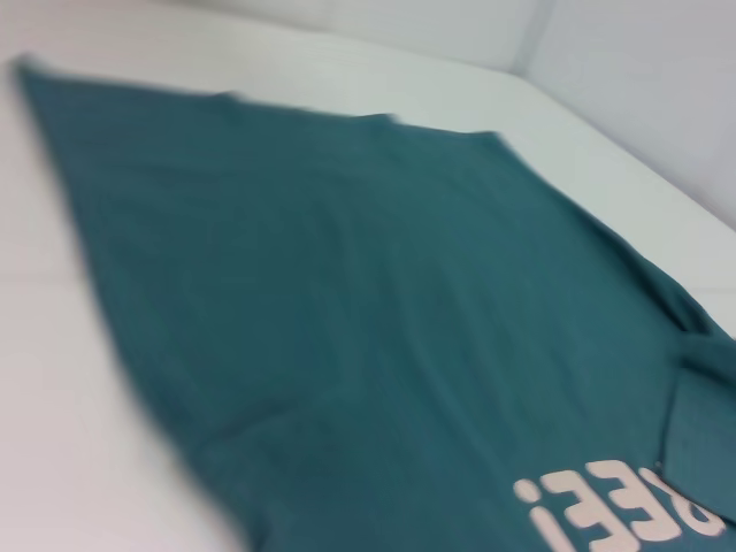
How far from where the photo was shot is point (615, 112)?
1.048 meters

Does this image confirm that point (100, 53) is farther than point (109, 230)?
Yes

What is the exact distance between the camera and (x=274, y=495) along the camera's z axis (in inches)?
11.79

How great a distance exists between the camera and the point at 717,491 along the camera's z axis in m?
0.427

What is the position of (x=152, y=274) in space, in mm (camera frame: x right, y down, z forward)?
(-118, -3, 398)

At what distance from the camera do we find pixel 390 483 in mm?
332

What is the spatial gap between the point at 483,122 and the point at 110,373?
667 millimetres

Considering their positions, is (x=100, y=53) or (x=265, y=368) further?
(x=100, y=53)

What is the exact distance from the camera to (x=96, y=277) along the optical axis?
1.244 ft

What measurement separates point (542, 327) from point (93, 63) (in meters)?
0.431

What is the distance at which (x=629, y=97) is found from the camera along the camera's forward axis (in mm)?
1028

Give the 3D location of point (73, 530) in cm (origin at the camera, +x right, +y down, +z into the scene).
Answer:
(-10.6, 9.2, 26.0)

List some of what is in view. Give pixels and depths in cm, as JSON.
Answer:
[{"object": "shirt", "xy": [346, 289], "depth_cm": 45.6}]

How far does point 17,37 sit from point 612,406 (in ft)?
1.807

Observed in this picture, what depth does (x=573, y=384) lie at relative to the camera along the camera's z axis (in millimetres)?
464

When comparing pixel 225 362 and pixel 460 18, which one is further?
pixel 460 18

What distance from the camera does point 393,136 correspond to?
28.49 inches

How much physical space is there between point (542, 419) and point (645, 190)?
1.911 feet
